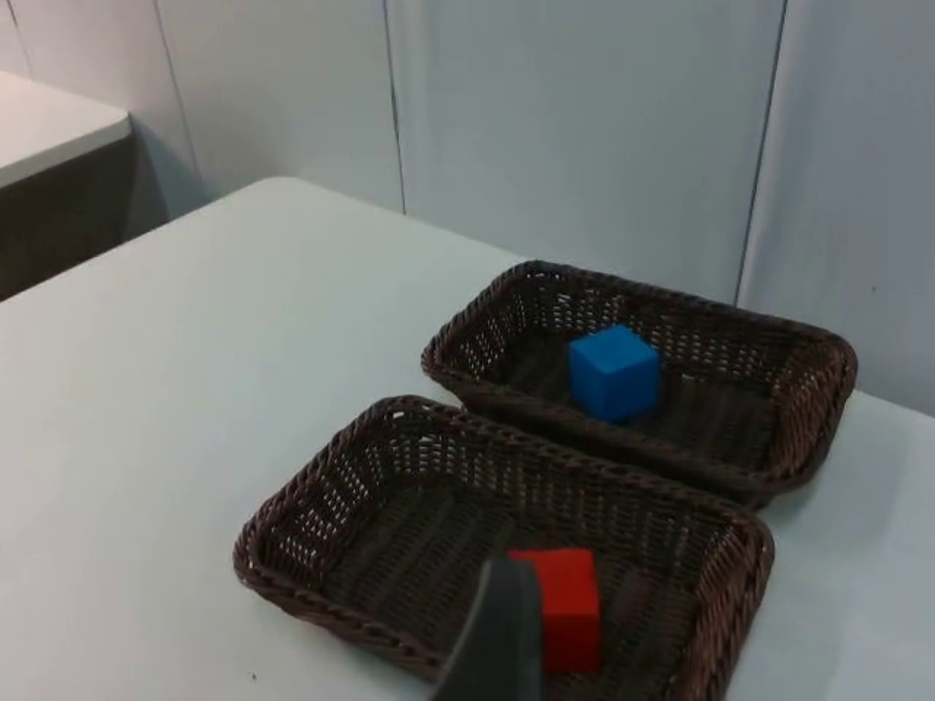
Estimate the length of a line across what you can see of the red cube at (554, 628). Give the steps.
Physical size ≈ 6.9 cm
Endpoints: (553, 551), (556, 672)
Size in pixels = √((556 − 553)² + (672 − 551)²) = 121 px
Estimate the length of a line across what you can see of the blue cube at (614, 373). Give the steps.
Physical size ≈ 6.7 cm
Endpoints: (570, 373), (659, 373)
Size in pixels = 659 − 570 = 89 px
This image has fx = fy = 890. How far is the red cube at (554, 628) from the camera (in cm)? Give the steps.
Distance from the camera = focal length × physical size / size in pixels = 890 × 6.9 / 121 = 50.8 cm
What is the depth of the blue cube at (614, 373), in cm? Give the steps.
Distance from the camera = focal length × physical size / size in pixels = 890 × 6.7 / 89 = 67.0 cm
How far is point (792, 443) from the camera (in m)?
0.618
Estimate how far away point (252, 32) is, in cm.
100.9
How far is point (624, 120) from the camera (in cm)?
76.9
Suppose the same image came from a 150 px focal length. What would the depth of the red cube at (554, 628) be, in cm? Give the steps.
Distance from the camera = focal length × physical size / size in pixels = 150 × 6.9 / 121 = 8.6 cm
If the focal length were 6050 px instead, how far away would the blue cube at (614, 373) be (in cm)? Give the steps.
Distance from the camera = focal length × physical size / size in pixels = 6050 × 6.7 / 89 = 455.4 cm
